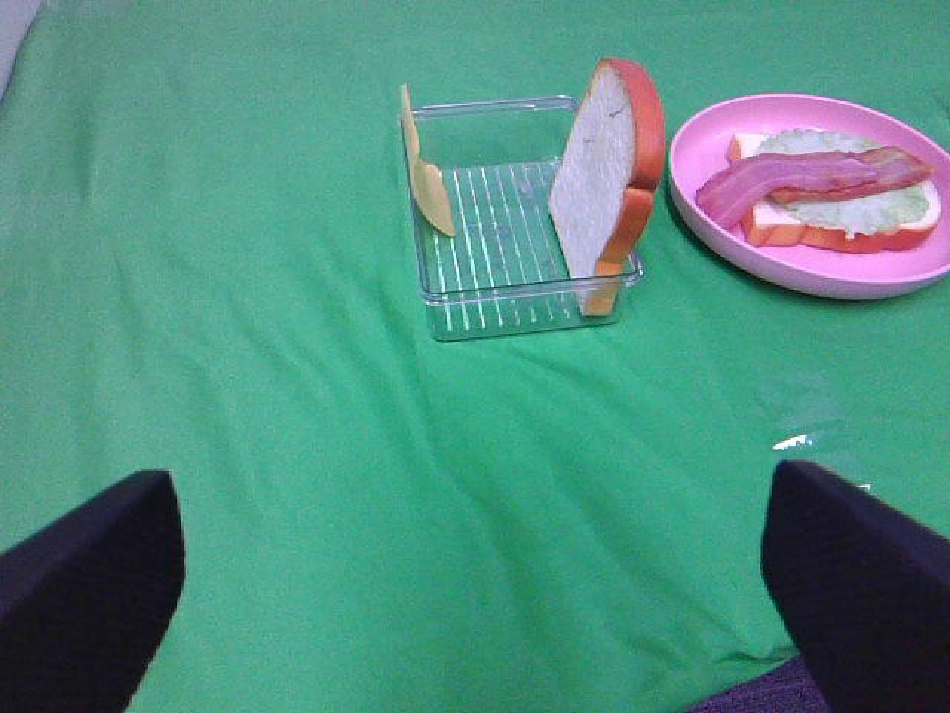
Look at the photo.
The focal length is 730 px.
Input: Before approaching the bread at pixel column 601, row 164, how far must I move horizontally and vertically to be lined up?
Output: right: 8 centimeters, up: 1 centimeter
Input: What forward distance along the approach axis separates the fingertips from the bread at pixel column 601, row 164?
Output: 34 centimeters
